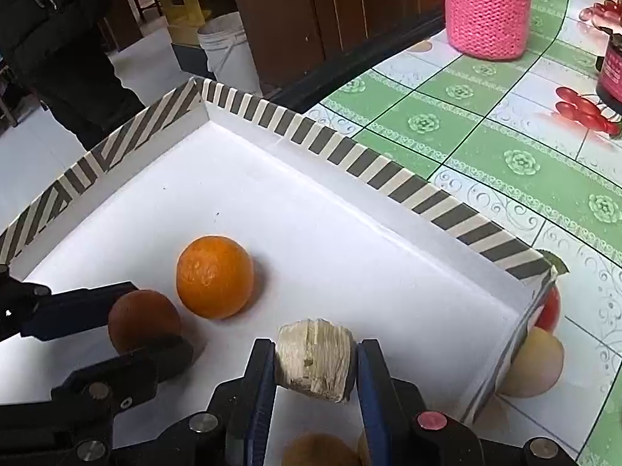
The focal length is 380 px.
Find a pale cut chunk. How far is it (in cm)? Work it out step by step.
Position in the image: (315, 350)
Opposite edges: (276, 358), (353, 361)
Size in the image = √((353 - 276)² + (361 - 358)²) = 77 px
True size ≈ 2.3 cm
Distance from the camera = focal length · true size / size in the image = 380 · 2.3 / 77 = 11.4 cm
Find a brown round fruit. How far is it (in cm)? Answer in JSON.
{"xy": [141, 317], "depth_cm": 13.5}
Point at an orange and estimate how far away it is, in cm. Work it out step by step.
Position in the image: (212, 266)
Opposite edges: (215, 236), (215, 318)
Size in the image = 318 - 236 = 82 px
True size ≈ 3.3 cm
Distance from the camera = focal length · true size / size in the image = 380 · 3.3 / 82 = 15.3 cm
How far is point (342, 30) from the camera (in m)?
1.193
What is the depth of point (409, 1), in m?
1.020
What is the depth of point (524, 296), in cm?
13.3
